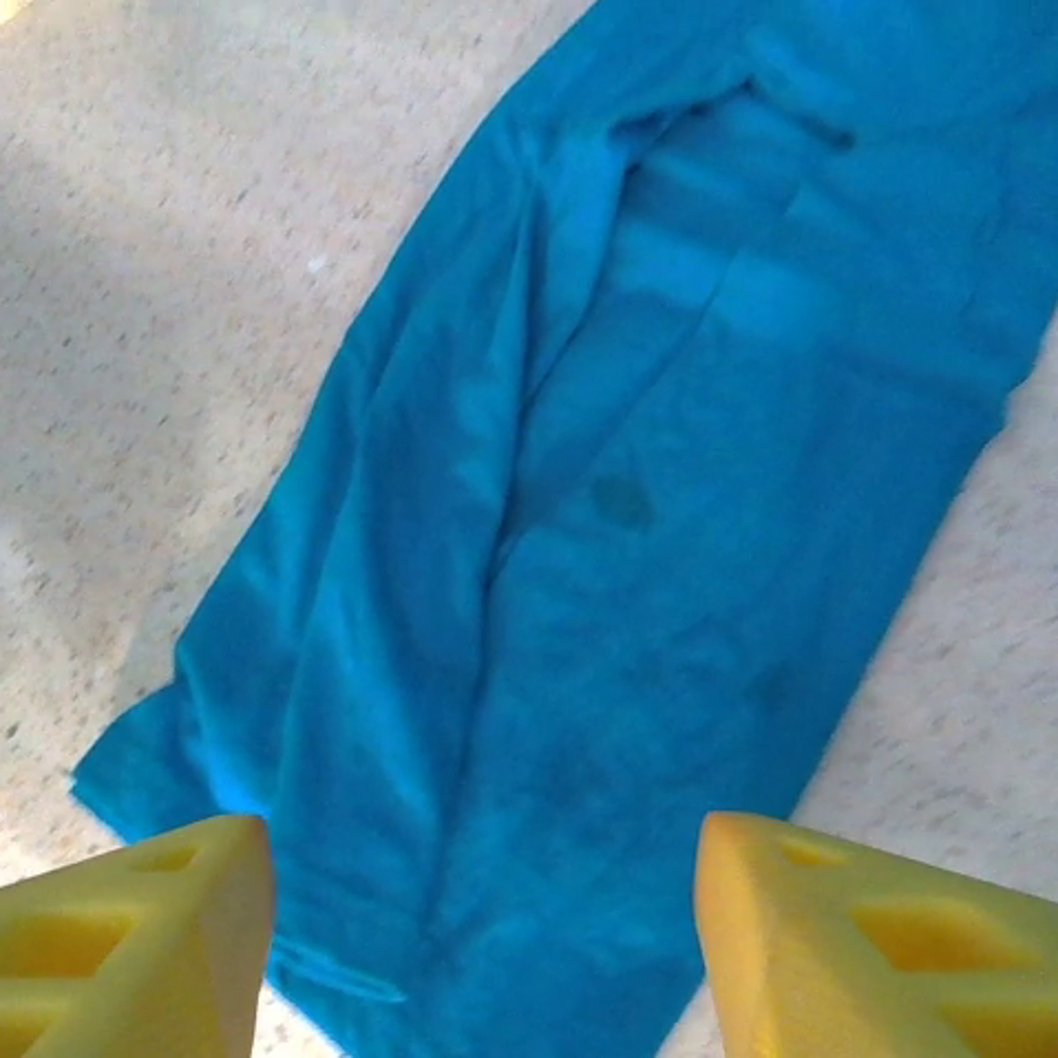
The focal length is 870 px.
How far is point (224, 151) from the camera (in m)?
0.422
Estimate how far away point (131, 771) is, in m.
0.268
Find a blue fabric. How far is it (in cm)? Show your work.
Pixel: (665, 394)
Edge pixels: (377, 289), (894, 608)
Apparent size = sqrt((894 - 377)^2 + (608 - 289)^2) = 607 px
Actual size: about 22.1 cm
Distance = focal length * actual size / apparent size = 870 * 22.1 / 607 = 31.7 cm
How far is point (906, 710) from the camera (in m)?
0.255
